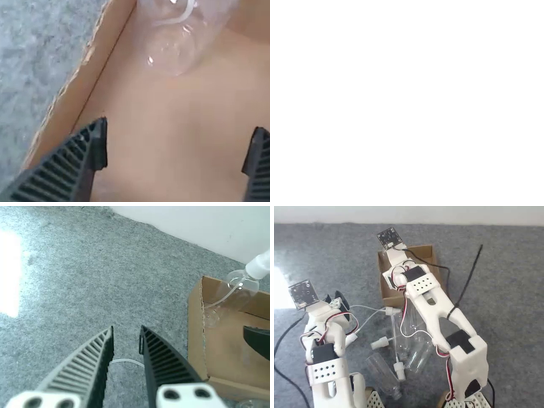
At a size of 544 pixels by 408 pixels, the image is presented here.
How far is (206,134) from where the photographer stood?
23.6 centimetres

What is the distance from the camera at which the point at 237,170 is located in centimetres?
23.3

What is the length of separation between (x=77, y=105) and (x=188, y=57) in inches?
3.21

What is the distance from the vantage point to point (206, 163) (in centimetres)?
23.3

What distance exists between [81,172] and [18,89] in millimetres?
140

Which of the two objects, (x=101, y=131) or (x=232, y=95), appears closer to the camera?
(x=101, y=131)

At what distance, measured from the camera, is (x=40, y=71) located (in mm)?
232

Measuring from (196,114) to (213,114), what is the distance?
0.043 ft

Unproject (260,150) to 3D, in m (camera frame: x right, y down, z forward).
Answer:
(0.043, 0.017, 0.112)

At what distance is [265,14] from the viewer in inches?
8.45

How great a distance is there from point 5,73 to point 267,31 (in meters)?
0.19

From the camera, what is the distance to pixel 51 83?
0.760 ft

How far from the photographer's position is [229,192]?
23.0 cm

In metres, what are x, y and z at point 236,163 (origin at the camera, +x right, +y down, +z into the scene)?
(0.072, 0.044, 0.233)

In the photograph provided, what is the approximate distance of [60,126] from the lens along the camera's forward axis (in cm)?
20.6

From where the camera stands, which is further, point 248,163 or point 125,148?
point 125,148

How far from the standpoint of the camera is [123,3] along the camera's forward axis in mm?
218

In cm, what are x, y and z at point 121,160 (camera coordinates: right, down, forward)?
(-0.9, 4.2, 23.2)

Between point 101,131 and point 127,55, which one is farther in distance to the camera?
point 127,55

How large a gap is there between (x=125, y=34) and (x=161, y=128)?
77 mm

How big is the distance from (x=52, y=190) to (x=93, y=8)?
0.18 m
